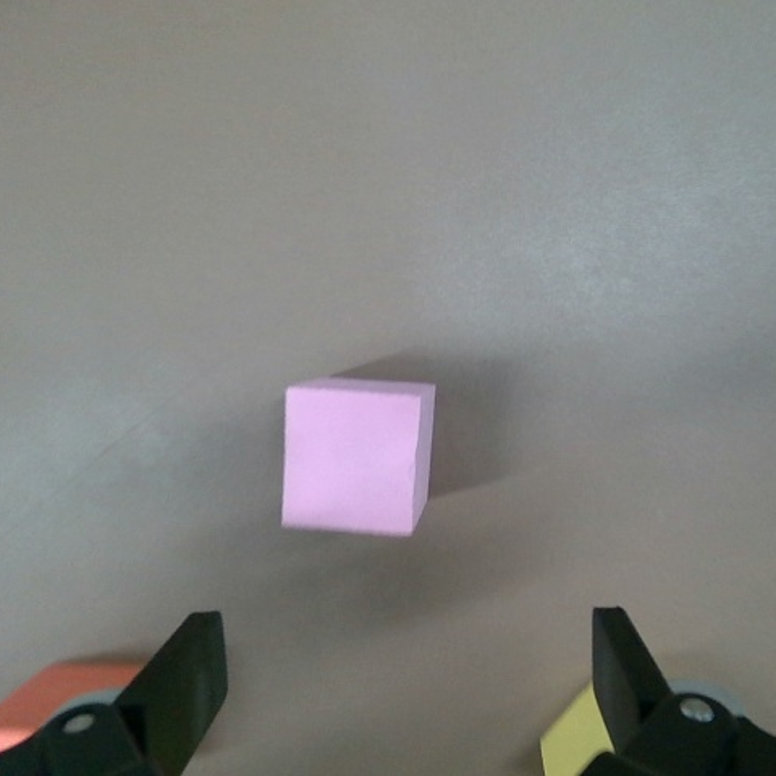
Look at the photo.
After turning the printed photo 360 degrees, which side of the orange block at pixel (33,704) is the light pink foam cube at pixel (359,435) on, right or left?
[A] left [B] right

[B]

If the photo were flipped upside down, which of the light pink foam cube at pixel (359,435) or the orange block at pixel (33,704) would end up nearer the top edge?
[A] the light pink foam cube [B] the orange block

[B]

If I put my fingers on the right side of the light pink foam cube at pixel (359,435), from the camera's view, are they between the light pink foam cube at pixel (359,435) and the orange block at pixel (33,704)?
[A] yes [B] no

[B]

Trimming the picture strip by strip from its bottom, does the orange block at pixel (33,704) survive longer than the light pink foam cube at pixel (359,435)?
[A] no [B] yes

[A]

